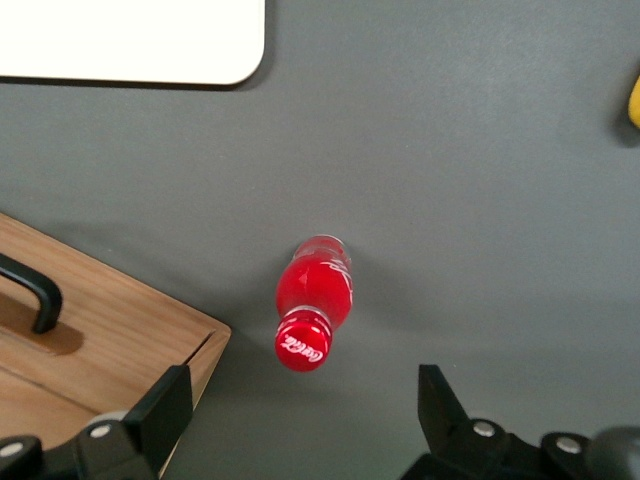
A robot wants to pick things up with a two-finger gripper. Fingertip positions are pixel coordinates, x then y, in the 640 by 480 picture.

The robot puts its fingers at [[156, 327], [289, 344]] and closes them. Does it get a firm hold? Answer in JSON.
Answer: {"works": false, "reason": "finger_hits_object"}

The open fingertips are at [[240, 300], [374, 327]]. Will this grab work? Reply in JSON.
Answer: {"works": true}

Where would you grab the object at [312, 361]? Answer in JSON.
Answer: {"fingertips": [[261, 315], [350, 330]]}

